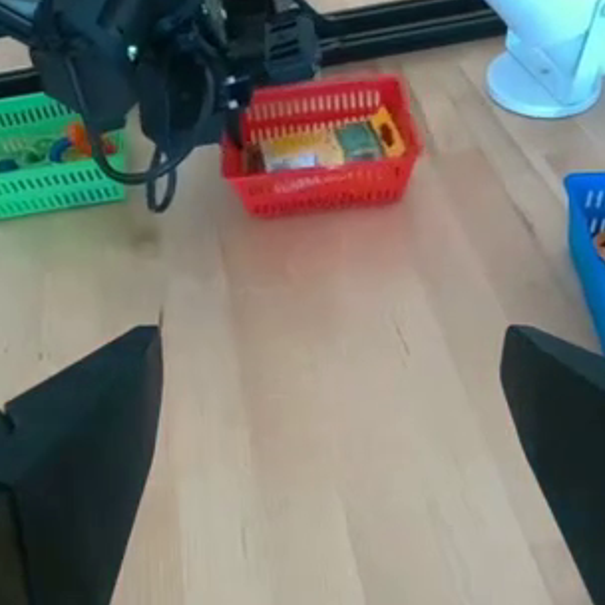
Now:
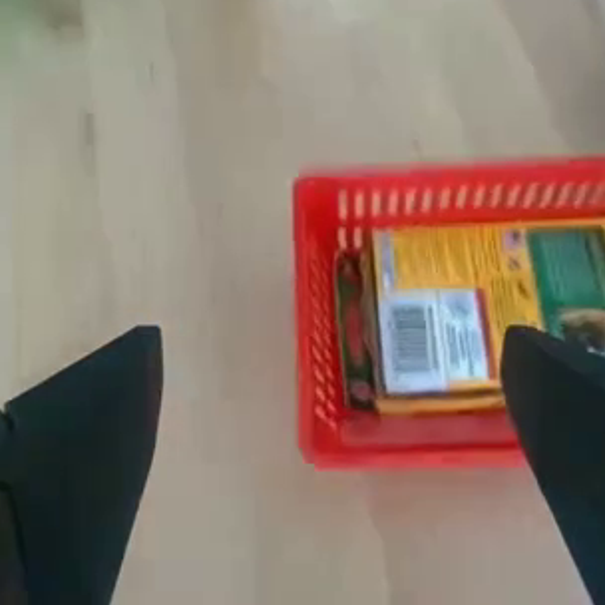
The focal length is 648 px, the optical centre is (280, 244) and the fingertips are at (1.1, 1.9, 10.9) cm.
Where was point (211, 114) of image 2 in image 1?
[249, 309]
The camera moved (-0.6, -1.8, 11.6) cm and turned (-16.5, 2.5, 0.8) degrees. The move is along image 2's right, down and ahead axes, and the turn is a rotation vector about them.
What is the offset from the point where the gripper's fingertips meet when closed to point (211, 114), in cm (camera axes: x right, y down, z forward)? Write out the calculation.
Same point in image 1: (249, 309)
Lens distortion: small
Without the rotation = (249, 309) rotated by (16.5, -2.5, -0.8) degrees = (219, 121)
Disparity in x = 219 - 211 = 8 px, too small to triangulate
Estimated depth ≈ 34.7 cm
Right of the camera = (x - centre x) · depth / focal length = (211 - 280) · 34.7 / 648 = -3.7 cm
Down from the camera = (y - centre y) · depth / focal length = (114 - 244) · 34.7 / 648 = -7.0 cm
Offset = (right, down, depth) - fingertips = (-3.7, -7.0, 34.7) - (1.1, 1.9, 10.9) = (-4.8, -8.9, 23.8) cm
Between the fingers? no
